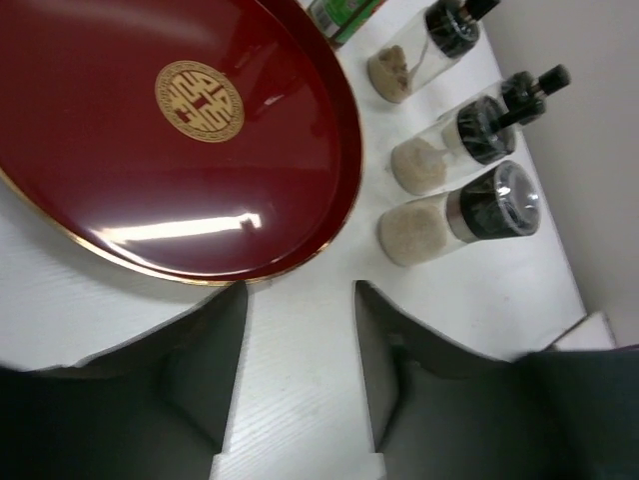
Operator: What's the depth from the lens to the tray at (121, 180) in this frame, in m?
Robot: Approximately 0.258 metres.
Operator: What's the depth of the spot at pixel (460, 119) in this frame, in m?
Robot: Approximately 0.367 metres.
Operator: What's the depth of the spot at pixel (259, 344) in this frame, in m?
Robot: Approximately 0.291 metres.
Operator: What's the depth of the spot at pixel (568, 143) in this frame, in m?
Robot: Approximately 0.663 metres.
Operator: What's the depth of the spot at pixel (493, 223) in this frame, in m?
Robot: Approximately 0.301 metres.
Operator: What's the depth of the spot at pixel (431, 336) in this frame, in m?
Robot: Approximately 0.090 metres.
